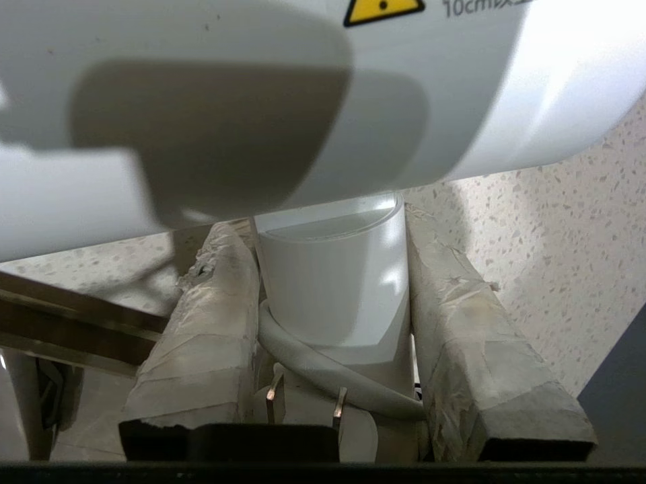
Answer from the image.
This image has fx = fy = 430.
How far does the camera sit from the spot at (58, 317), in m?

Depth: 0.209m.

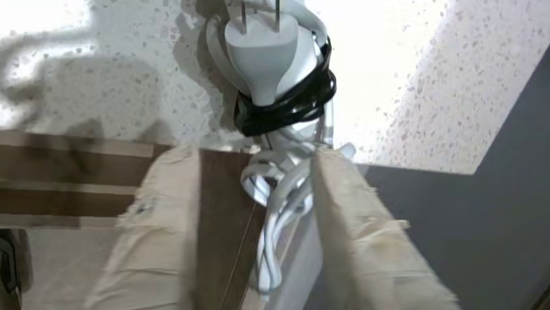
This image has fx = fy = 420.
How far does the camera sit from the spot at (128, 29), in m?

Depth: 0.194m.

